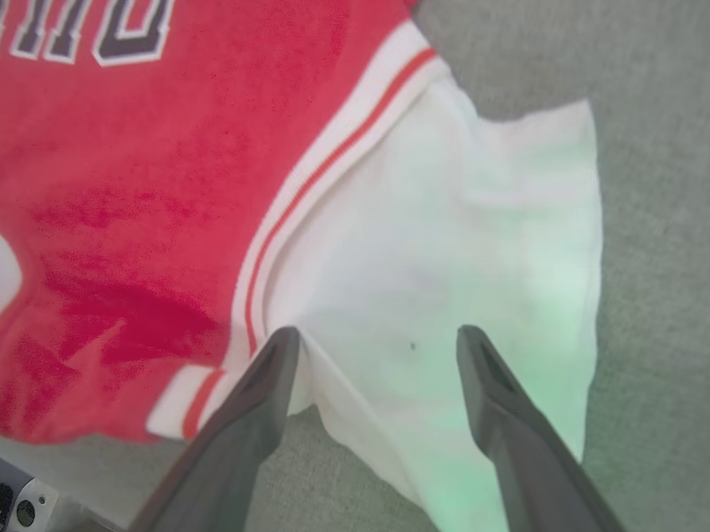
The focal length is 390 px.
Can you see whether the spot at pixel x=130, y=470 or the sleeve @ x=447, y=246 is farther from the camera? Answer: The spot at pixel x=130, y=470.
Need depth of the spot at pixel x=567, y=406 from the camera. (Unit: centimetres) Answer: 11.8 cm.
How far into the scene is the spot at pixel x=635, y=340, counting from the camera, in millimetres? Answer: 117 mm.
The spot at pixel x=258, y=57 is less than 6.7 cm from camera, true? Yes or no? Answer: No.
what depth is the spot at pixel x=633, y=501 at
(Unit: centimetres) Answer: 11.8 cm.
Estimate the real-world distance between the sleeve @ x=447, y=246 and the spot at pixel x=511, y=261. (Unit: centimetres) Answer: 1.9 cm.
